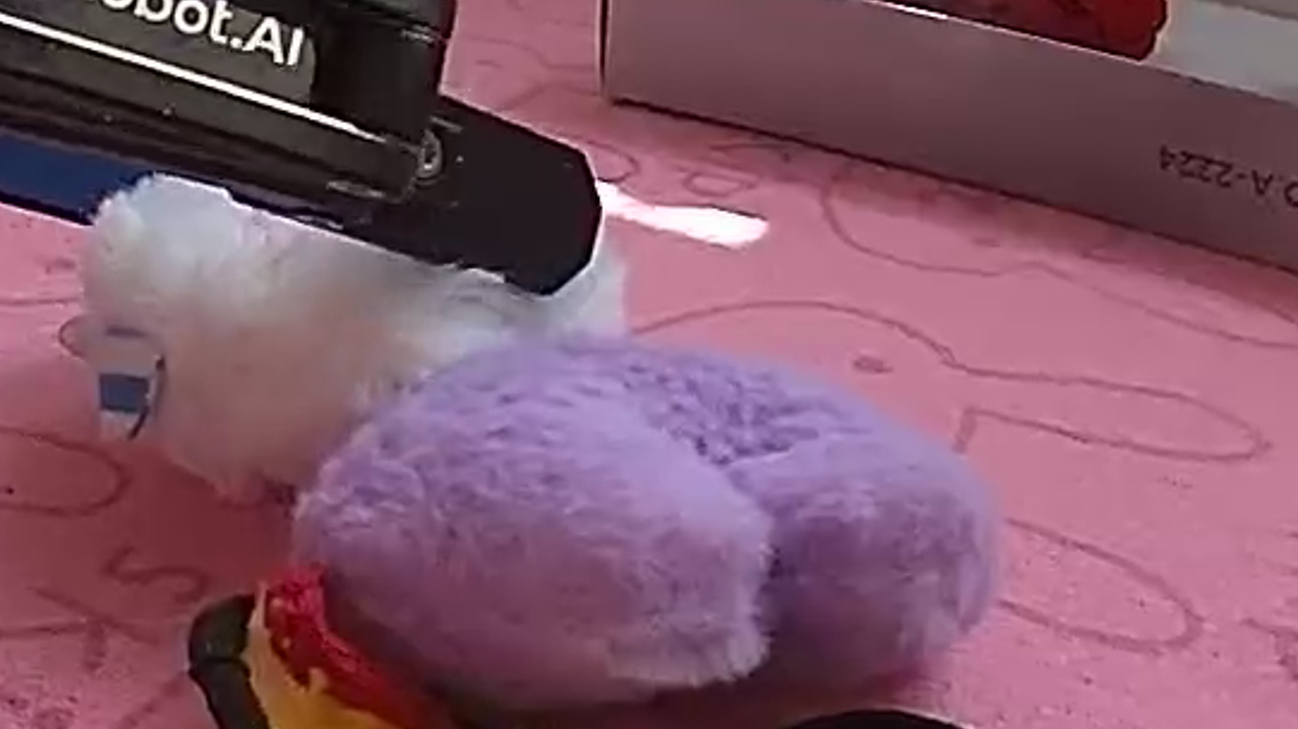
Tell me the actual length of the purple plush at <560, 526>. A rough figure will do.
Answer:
7 centimetres
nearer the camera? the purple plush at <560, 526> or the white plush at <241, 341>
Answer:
The purple plush
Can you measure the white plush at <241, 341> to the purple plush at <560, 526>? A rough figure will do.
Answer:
6 centimetres
